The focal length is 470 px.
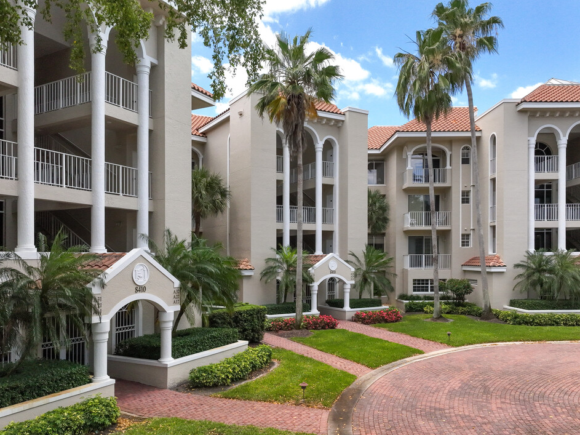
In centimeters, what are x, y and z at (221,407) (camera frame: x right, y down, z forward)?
(-172, 474, 1163)

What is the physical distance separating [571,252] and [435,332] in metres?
10.5

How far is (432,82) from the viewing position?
970 inches

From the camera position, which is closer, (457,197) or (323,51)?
(323,51)

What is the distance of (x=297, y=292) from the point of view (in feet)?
71.7

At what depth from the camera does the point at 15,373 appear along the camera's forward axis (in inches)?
402

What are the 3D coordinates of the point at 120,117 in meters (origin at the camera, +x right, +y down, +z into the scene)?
(-5.85, -3.45, 15.97)

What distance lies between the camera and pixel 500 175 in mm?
28744

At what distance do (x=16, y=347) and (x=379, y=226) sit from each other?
25680mm

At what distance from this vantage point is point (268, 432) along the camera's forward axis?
9.76 m

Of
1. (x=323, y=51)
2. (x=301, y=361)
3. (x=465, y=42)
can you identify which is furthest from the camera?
(x=465, y=42)

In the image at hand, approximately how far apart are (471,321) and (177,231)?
56.0 ft

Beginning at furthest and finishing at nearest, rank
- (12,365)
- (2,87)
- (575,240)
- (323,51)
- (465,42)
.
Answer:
(575,240) → (465,42) → (323,51) → (2,87) → (12,365)

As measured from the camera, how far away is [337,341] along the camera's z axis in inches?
773

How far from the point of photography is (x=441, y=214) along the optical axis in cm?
3261

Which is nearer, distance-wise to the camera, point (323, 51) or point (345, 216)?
point (323, 51)

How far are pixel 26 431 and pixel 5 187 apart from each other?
6.60 m

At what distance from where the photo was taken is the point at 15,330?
10.1 m

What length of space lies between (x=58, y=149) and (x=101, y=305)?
8.68 metres

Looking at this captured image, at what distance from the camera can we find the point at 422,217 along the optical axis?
32.3m

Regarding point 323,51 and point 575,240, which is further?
point 575,240

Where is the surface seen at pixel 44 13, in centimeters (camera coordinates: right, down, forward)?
(-551, -457, 1036)

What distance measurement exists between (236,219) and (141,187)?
9.92 m
